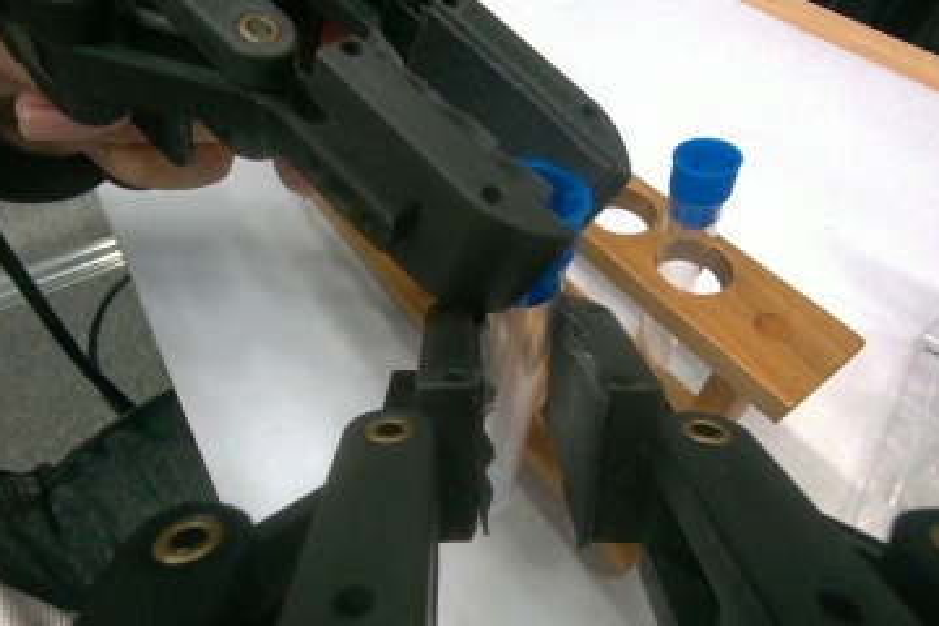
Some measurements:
Q1. Straight-line distance, the blue cap at (705,157) to the blue-capped tube at (517,395)? Answer in centimetres. Use a full sentence.
A1. The vector from the blue cap at (705,157) to the blue-capped tube at (517,395) has a length of 9.0 centimeters.

Q2. In the real world, how wide is the blue cap at (705,157)? Answer in centimetres. Use a full sentence.
A2. The blue cap at (705,157) is approximately 1.6 centimeters in width.

Q3. What distance separates the blue cap at (705,157) from the camera? Answer in centimetres. Use a full sentence.
A3. Seen from the camera, the blue cap at (705,157) lies at a depth of 14.4 centimeters.

